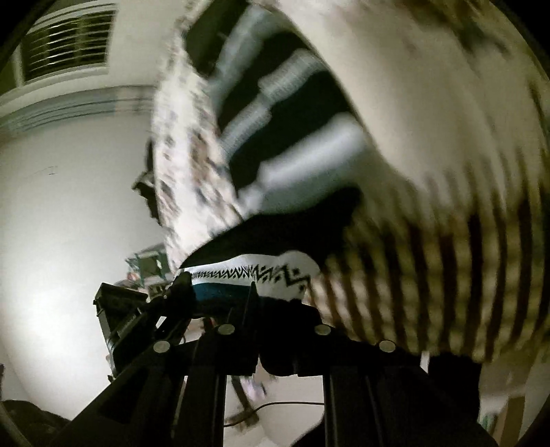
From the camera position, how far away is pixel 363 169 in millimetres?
167

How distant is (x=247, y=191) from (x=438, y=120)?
10.11 inches

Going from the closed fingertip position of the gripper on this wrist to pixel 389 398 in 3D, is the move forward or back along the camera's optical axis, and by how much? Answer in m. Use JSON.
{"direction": "back", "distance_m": 0.088}

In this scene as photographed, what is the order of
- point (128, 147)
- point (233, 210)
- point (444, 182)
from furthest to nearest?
point (128, 147) > point (233, 210) > point (444, 182)

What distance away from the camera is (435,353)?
12.9cm

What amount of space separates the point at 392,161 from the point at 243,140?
0.714 ft

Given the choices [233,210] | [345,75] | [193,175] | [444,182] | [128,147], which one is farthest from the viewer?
[128,147]

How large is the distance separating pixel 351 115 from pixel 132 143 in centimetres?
223.9

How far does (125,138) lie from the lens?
5.111 feet

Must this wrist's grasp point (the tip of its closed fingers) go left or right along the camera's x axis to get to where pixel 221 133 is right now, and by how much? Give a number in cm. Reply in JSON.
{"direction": "left", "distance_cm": 9.8}

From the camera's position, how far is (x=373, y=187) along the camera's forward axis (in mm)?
164

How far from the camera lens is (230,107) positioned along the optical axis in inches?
12.05

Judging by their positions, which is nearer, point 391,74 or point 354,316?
point 391,74

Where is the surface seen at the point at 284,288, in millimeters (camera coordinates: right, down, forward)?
(4, 29, 111)

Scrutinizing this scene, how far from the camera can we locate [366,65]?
0.443 feet

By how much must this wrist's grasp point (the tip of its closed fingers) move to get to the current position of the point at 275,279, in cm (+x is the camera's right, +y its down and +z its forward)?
(-0.2, -1.3, -1.8)

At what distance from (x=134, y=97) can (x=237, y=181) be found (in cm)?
206.3

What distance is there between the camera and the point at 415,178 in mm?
134

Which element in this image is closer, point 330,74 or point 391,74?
point 391,74

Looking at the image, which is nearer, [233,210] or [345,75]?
[345,75]

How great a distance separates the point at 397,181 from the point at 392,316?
119mm

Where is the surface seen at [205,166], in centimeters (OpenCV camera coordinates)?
(-15.1, -14.5, 42.2)

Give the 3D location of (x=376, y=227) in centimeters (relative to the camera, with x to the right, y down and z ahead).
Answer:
(8.6, -0.6, 16.8)

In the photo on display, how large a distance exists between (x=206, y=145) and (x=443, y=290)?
0.458 m

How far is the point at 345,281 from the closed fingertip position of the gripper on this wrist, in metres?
0.100

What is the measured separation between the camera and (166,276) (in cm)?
166.4

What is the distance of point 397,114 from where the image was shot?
13.1 centimetres
